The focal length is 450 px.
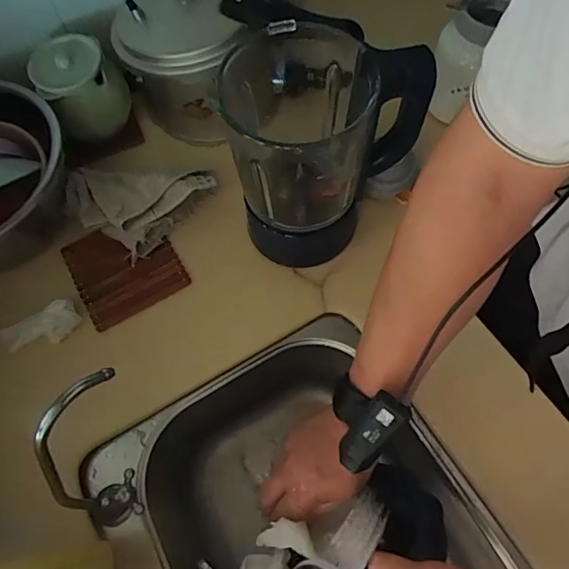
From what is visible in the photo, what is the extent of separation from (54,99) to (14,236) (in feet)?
0.619

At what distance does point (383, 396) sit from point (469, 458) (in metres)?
0.210

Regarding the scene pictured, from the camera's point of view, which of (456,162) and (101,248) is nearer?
(456,162)

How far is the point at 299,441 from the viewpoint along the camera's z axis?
44.6 centimetres

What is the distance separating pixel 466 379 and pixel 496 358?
4.2cm

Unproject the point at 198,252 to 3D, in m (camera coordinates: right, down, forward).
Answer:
(-0.117, -0.043, 0.618)

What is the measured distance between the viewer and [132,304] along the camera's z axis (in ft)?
1.919

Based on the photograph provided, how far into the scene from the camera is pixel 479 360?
0.531 meters

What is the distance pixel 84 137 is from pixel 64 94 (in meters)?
0.073

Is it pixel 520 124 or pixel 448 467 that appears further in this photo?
pixel 448 467

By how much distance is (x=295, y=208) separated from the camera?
58.1 centimetres

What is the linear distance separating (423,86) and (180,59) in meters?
0.301

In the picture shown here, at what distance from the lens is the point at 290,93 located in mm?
690

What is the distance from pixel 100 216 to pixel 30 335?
0.172 meters

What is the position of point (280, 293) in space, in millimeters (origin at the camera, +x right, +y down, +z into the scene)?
(-5, 12, 607)

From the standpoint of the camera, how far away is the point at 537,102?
24.5 cm

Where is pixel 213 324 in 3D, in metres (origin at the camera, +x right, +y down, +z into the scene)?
(-0.093, 0.053, 0.596)

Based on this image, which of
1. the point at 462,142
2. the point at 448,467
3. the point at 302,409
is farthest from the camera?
the point at 302,409

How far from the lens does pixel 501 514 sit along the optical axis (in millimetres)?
488

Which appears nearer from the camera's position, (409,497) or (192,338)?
(409,497)

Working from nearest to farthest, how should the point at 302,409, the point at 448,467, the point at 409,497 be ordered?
the point at 409,497, the point at 448,467, the point at 302,409

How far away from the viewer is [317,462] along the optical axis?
1.408 ft

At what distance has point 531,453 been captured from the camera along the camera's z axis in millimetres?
499
